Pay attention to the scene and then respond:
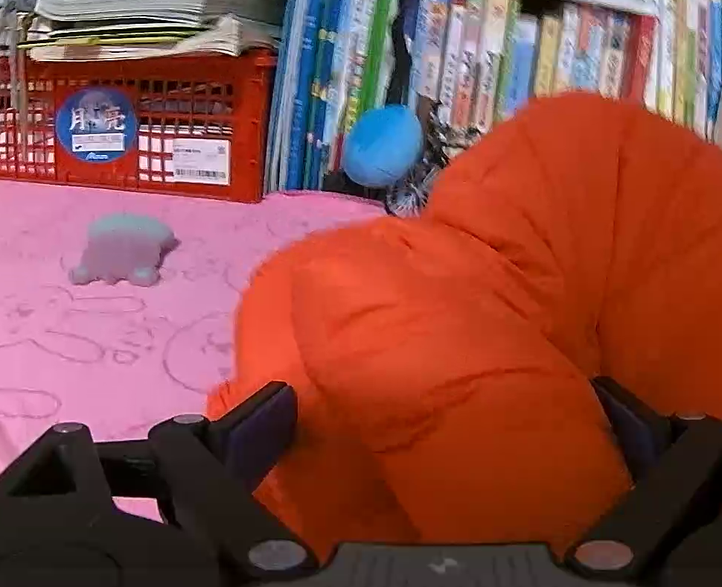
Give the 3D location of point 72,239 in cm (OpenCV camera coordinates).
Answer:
(-22.6, -3.8, 39.0)

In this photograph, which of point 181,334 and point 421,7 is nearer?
point 181,334

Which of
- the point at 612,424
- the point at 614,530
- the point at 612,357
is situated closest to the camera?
the point at 614,530

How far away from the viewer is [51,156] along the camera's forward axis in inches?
20.12

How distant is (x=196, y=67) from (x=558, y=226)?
422 mm

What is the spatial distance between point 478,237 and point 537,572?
96mm

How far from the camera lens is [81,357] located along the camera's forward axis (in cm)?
25.8

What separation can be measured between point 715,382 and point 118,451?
137 mm

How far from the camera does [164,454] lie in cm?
8.8

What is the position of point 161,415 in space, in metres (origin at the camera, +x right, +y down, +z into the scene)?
(-0.088, 0.053, 0.229)

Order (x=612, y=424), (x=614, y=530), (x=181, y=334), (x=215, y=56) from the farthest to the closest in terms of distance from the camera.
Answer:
(x=215, y=56) > (x=181, y=334) > (x=612, y=424) > (x=614, y=530)

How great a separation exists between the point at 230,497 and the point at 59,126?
0.55 m

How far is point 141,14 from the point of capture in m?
0.40

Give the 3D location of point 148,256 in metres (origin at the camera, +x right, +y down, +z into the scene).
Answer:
(-0.143, -0.023, 0.354)

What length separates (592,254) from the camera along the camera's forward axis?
13.8 centimetres

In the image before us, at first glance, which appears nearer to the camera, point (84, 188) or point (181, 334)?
point (181, 334)

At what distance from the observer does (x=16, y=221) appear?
1.345ft

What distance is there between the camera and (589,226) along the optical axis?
0.459ft

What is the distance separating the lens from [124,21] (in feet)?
1.34

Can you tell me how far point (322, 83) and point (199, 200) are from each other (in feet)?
0.51

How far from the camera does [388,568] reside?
5.9cm

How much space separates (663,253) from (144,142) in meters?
0.49

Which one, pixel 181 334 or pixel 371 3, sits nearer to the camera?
pixel 181 334
